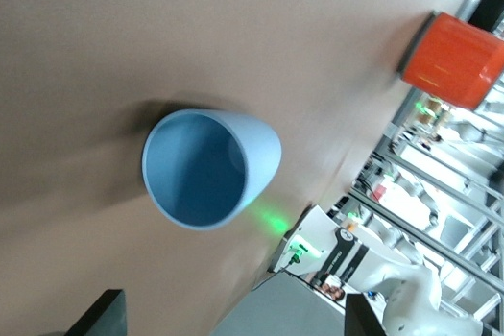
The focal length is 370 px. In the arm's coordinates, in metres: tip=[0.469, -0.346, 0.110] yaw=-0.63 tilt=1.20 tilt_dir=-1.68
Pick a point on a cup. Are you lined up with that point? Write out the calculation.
Cup: at (210, 167)
Spot straight below the gripper: (66, 173)
Offset right in the image ≈ 0.085 m
Offset up in the image ≈ -0.084 m
Image right, in the arm's axes = (cos(yaw), sin(yaw)) = (cos(-0.63), sin(-0.63)) = (0.808, -0.589)
Image up, in the arm's axes = (-sin(yaw), cos(yaw)) = (0.589, 0.808)
Move = offset right × image right + offset up × image up = 0.085 × (0.808, -0.589) + (-0.084) × (0.589, 0.808) = (0.019, -0.118) m
Target = tip + move = (0.469, -0.346) + (0.019, -0.118) = (0.488, -0.464) m
Length of the move = √(0.019² + (-0.118)²) = 0.120 m
Lined up (within 0.02 m)? 0.120 ≥ 0.02, so no
